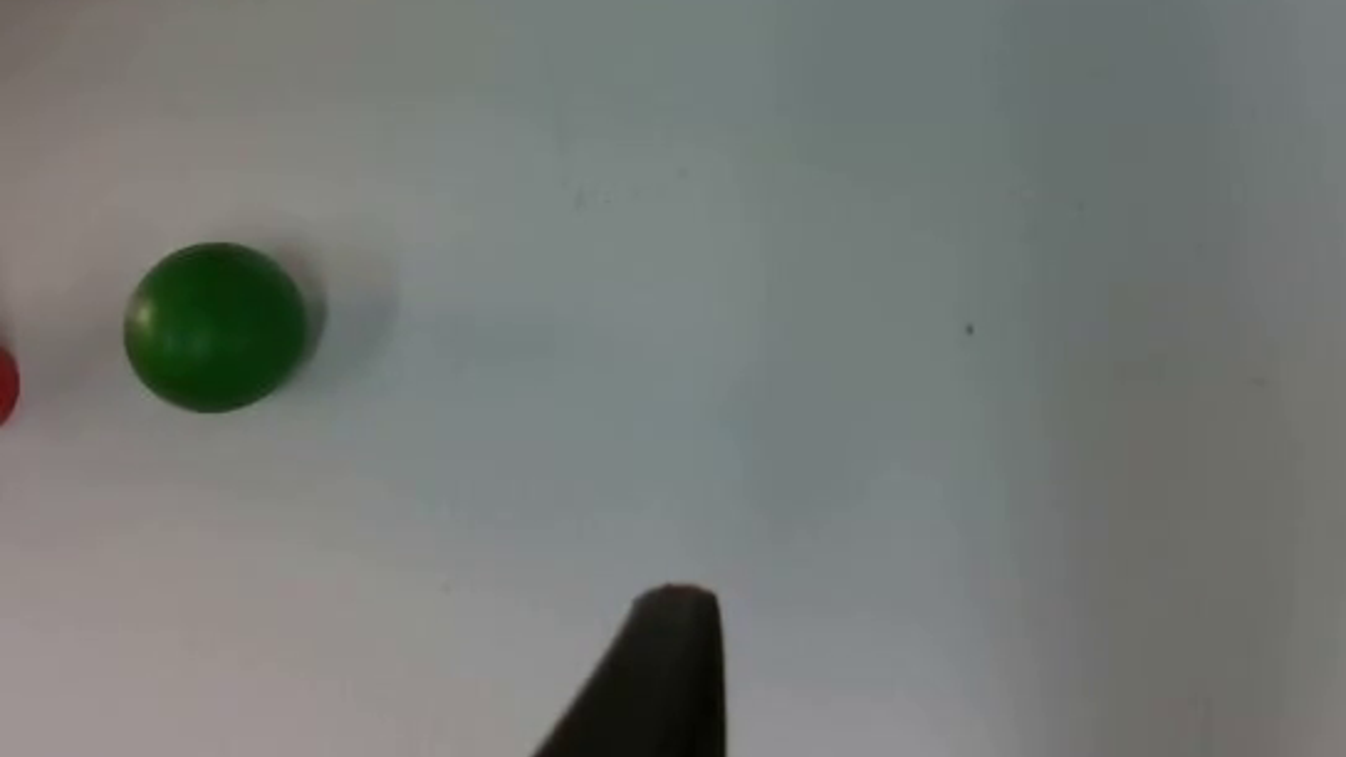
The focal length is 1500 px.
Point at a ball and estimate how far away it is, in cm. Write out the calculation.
Position in the image: (216, 317)
Opposite edges: (153, 390), (278, 266)
Span in the image = sqrt((278 - 153)^2 + (390 - 266)^2) = 176 px
Actual span ≈ 4.3 cm
Distance = focal length * actual span / span in the image = 1500 * 4.3 / 176 = 36.6 cm
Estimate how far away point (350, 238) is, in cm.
42.4
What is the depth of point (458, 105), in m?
0.429
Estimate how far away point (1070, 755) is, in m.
0.373
